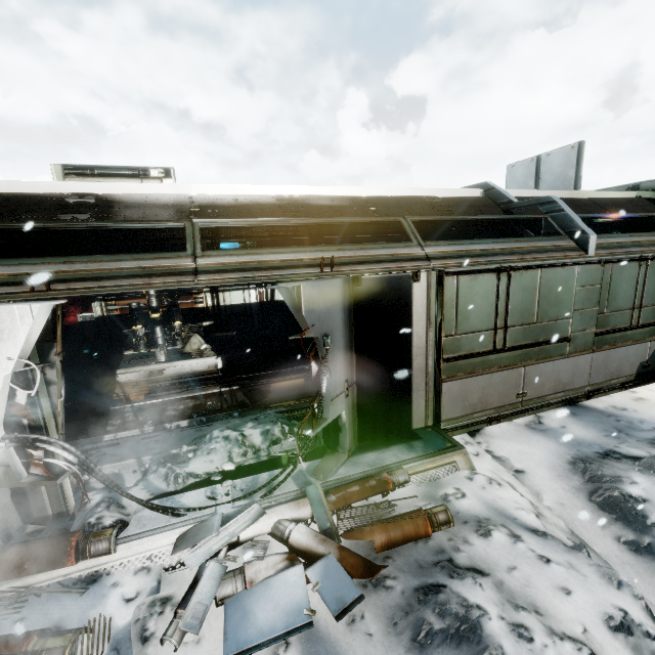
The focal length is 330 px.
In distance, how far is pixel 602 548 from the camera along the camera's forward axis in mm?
3930

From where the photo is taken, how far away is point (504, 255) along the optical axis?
19.4ft

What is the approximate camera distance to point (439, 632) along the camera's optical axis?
268cm

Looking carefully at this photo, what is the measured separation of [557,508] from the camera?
4430 millimetres

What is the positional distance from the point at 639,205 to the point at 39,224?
47.6 feet

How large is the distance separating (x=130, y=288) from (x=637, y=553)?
6.78m

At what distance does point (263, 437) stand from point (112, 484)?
224 cm

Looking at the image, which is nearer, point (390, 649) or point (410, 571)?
point (390, 649)

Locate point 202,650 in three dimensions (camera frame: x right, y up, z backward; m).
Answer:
(-1.12, -2.88, -2.92)

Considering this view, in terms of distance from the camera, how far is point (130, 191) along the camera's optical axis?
20.3 ft

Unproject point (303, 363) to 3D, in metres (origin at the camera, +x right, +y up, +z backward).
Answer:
(-0.80, -1.20, -10.84)

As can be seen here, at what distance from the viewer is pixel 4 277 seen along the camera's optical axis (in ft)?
12.3

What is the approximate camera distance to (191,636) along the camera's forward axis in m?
3.00

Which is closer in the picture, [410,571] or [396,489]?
[410,571]

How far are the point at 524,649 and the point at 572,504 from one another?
2.78 metres

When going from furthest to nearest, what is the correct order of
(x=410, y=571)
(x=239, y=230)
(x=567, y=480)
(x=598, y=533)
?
1. (x=239, y=230)
2. (x=567, y=480)
3. (x=598, y=533)
4. (x=410, y=571)

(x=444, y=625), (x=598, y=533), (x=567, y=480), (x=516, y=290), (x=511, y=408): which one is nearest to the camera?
(x=444, y=625)

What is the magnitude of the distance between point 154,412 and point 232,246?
582 cm

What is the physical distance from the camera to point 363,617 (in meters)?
3.03

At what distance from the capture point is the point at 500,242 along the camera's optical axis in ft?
20.1

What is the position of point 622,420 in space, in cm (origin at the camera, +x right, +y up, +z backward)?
(542, -170, -601)

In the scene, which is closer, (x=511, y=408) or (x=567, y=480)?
(x=567, y=480)

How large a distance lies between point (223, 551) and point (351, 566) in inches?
53.1
